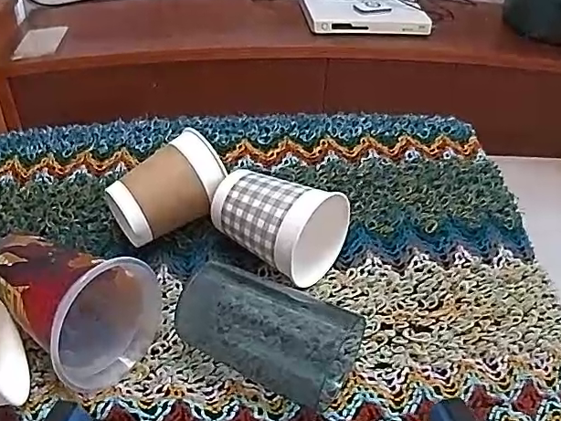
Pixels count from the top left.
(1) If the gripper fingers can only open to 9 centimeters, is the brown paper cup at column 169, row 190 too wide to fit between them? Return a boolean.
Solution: False
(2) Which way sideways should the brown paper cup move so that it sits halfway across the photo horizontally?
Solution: Right.
